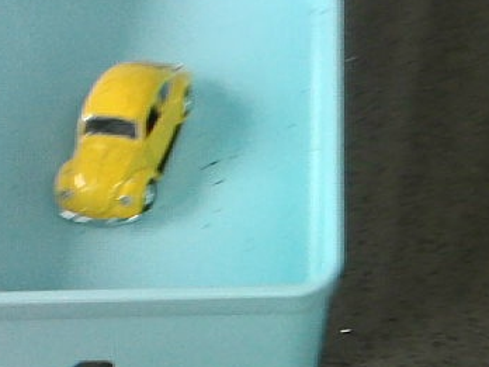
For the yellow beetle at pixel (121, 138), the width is 4.7 cm.
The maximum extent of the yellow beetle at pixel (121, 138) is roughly 9.2 cm.
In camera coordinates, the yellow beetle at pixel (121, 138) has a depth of 34.7 cm.
